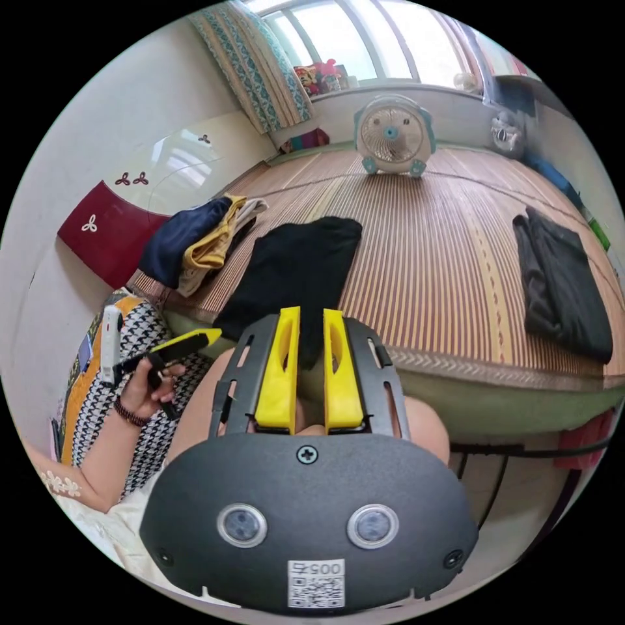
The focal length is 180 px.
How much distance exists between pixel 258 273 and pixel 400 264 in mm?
324

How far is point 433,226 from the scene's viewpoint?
36.6 cm

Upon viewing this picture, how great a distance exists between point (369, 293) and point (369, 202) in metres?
0.36

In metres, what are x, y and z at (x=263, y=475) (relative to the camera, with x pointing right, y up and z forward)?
(-0.014, -0.045, 0.038)

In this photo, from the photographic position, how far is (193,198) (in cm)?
88.0

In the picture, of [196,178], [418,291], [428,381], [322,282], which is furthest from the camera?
[196,178]

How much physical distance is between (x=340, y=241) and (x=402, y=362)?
11.92 inches

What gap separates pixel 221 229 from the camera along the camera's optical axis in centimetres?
49.0

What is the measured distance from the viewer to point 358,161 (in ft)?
2.48

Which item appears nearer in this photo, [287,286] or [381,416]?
[381,416]

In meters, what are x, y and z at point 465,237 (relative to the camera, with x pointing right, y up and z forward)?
(0.358, 0.185, 0.320)

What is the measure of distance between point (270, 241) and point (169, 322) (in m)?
0.47

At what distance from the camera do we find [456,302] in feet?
0.87

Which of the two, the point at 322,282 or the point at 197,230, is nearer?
the point at 322,282

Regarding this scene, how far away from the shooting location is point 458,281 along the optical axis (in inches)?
11.09

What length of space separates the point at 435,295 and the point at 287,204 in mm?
652

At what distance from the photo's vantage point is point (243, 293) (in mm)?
409

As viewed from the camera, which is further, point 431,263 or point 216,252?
point 216,252

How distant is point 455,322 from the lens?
0.828 ft

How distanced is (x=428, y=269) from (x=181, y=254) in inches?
23.95

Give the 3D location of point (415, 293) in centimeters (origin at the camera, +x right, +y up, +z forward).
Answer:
(18.4, 4.0, 30.2)

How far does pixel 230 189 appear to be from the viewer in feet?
3.54

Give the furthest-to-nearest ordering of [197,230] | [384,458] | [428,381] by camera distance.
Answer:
[197,230] > [428,381] > [384,458]
